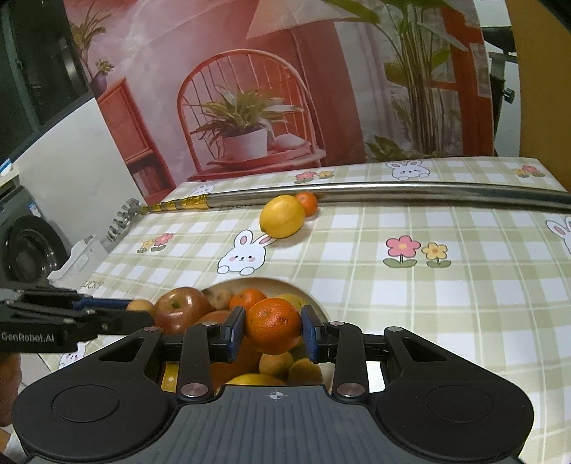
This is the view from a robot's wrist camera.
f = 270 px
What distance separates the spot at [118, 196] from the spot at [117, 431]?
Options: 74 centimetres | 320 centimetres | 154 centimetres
154 centimetres
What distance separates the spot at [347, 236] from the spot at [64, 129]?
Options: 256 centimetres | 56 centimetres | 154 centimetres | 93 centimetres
154 centimetres
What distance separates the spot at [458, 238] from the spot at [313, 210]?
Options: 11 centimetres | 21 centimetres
21 centimetres
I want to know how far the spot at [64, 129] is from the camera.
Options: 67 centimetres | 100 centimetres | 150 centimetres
100 centimetres
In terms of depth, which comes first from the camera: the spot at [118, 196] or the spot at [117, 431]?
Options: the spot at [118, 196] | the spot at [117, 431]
the spot at [117, 431]
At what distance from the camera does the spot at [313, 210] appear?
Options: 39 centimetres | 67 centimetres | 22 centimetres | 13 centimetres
39 centimetres
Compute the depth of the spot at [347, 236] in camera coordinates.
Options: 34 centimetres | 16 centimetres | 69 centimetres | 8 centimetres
34 centimetres
